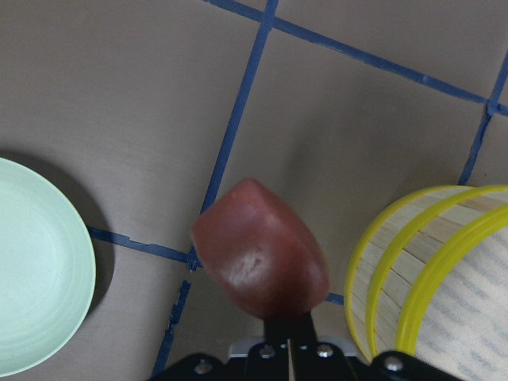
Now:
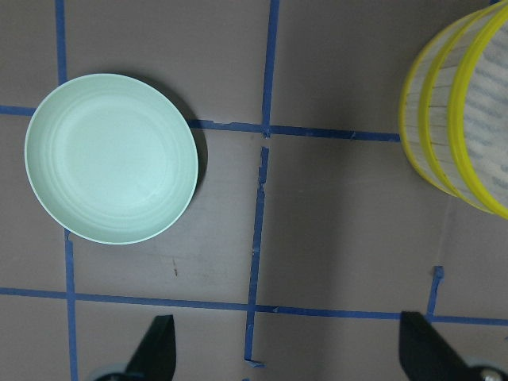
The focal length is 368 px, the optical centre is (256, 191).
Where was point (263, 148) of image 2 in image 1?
[184, 283]
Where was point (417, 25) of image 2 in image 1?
[383, 184]
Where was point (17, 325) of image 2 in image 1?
out of view
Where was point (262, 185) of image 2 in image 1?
[173, 326]
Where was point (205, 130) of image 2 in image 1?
[116, 246]
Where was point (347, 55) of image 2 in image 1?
[302, 197]
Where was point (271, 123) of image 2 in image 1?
[199, 255]
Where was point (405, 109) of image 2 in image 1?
[355, 274]
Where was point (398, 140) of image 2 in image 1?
[341, 304]
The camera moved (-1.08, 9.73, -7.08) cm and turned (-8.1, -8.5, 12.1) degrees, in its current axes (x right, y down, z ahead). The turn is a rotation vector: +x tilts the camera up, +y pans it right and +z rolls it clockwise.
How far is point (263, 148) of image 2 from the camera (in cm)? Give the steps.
In image 1: (184, 283)
Lens distortion: small
Without the rotation = (184, 283) rotated by (8.1, 8.5, -12.1) degrees = (255, 235)
Disparity in y = 235 − 148 = 87 px
Pixels from centre = 235 − 191 = 44 px
Depth = (focal length × move down − pixels from centre × move ahead) ÷ disparity = (368 × 9.73 − 44 × (-7.08)) ÷ 87 = (3580.64 − (-311.52)) ÷ 87 = 3892.16 ÷ 87 = 44.7 cm
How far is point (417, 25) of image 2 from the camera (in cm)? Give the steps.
In image 1: (383, 184)
Lens distortion: small
Without the rotation = (383, 184) rotated by (8.1, 8.5, -12.1) degrees = (440, 95)
Disparity in y = 95 − 25 = 70 px
Pixels from centre = 95 − 191 = -96 px
Depth = (focal length × move down − pixels from centre × move ahead) ÷ disparity = (368 × 9.73 − (-96) × (-7.08)) ÷ 70 = (3580.64 − 679.68) ÷ 70 = 2900.96 ÷ 70 = 41.4 cm
